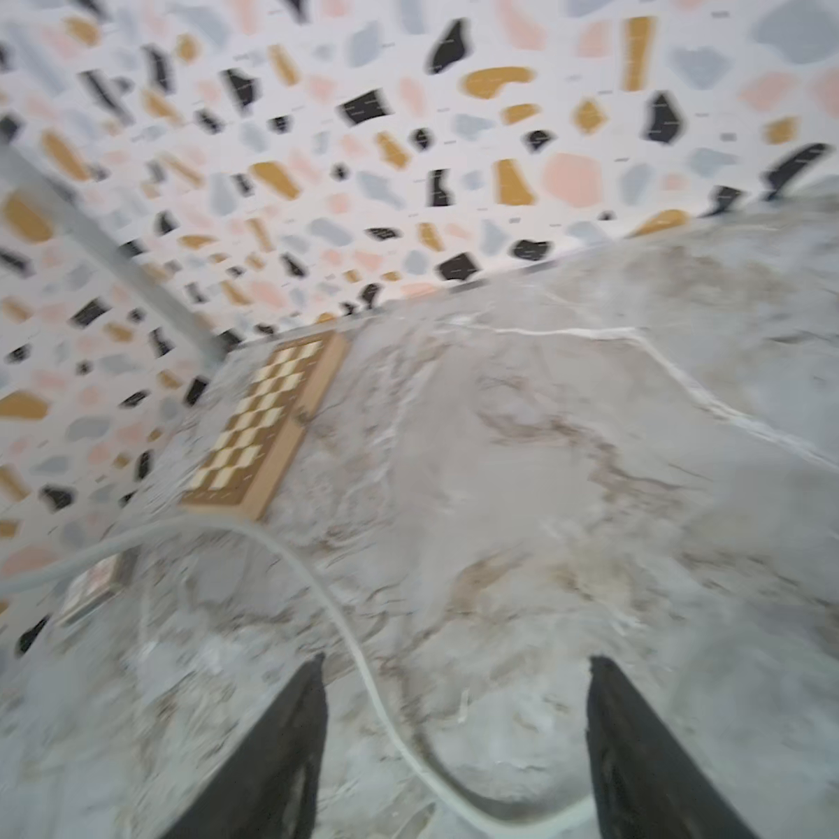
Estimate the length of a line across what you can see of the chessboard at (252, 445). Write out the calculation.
Physical span ≈ 23.7 cm
Edges: (218, 512), (310, 336)
Span in pixels = sqrt((310 - 218)^2 + (512 - 336)^2) = 199 px
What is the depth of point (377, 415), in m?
0.501
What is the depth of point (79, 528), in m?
0.700
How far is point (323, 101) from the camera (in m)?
0.486
